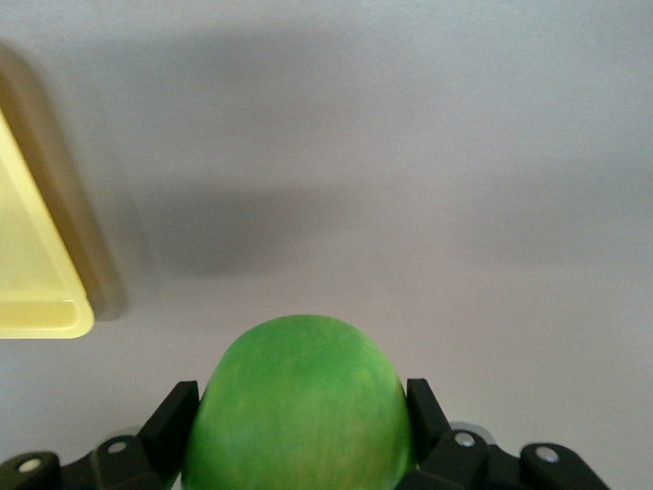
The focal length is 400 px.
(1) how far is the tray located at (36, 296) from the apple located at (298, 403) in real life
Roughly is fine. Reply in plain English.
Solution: Estimated: 41 cm.
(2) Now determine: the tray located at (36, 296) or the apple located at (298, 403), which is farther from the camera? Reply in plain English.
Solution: The tray is farther.
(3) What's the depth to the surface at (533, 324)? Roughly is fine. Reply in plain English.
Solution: 39 cm.
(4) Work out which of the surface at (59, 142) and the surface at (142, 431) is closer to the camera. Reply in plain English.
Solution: It looks like the surface at (142, 431) is nearer.
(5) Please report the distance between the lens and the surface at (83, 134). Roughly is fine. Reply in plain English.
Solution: I'd estimate 31 cm.
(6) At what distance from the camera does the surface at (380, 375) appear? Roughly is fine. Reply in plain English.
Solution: Depth: 13 cm.
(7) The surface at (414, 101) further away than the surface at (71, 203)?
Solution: No.
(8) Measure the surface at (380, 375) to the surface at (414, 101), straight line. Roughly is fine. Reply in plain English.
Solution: I'd say 21 cm.
